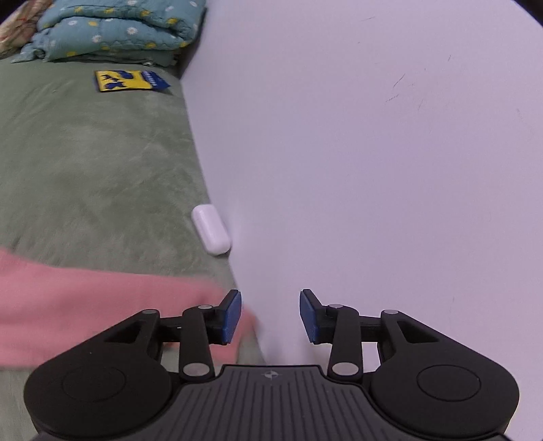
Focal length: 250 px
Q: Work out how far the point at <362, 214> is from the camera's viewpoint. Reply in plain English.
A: Measured from the camera, the point at <362, 214> is 9.8 inches away.
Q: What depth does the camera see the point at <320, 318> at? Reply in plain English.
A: The estimated depth of the point at <320, 318> from the camera is 3.8 inches.
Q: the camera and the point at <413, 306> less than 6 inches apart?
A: no
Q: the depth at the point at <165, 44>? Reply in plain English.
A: The point at <165, 44> appears at a camera distance of 24.7 inches.
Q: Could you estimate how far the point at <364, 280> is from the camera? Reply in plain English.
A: Along the camera's viewing axis, the point at <364, 280> is 9.6 inches out.
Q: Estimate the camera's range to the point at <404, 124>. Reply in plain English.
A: The range from the camera to the point at <404, 124> is 8.2 inches.
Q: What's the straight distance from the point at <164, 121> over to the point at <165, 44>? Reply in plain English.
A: The straight-line distance between the point at <164, 121> and the point at <165, 44> is 16.3 inches.
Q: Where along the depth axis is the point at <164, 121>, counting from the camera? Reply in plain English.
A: Seen from the camera, the point at <164, 121> lies at a depth of 20.6 inches.
